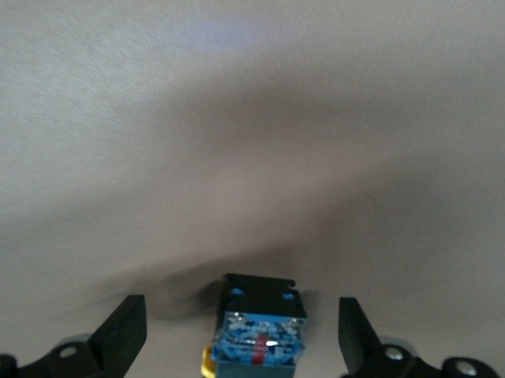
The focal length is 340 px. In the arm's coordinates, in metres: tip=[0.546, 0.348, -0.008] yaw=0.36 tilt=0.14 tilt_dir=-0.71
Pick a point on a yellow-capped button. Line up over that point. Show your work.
Yellow-capped button: pixel (256, 334)
Spot straight below the gripper: (245, 305)
Offset right in the image ≈ 0.004 m
Offset up in the image ≈ 0.007 m (as if seen from straight overhead; perspective puts the point's pixel below the landing spot)
Image right, in the arm's axes = (cos(yaw), sin(yaw)) = (cos(0.36), sin(0.36)) = (0.936, 0.352)
Image up, in the arm's axes = (-sin(yaw), cos(yaw)) = (-0.352, 0.936)
Move = offset right * image right + offset up * image up = 0.004 * (0.936, 0.352) + 0.007 * (-0.352, 0.936) = (0.001, 0.008) m
Goal = tip + move = (0.546, 0.348) + (0.001, 0.008) = (0.547, 0.356) m
Distance to move = sqrt(0.001^2 + 0.008^2) = 0.008 m
Lined up already (within 0.02 m)? 0.008 < 0.02, so yes
